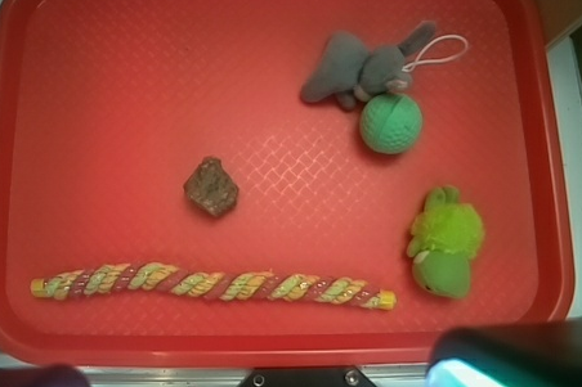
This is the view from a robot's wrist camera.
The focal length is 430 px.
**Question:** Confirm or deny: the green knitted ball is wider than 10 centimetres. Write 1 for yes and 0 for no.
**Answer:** 0

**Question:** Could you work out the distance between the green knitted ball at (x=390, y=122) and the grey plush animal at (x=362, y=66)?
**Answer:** about 4.6 centimetres

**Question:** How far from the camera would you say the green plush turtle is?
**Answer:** about 27.1 centimetres

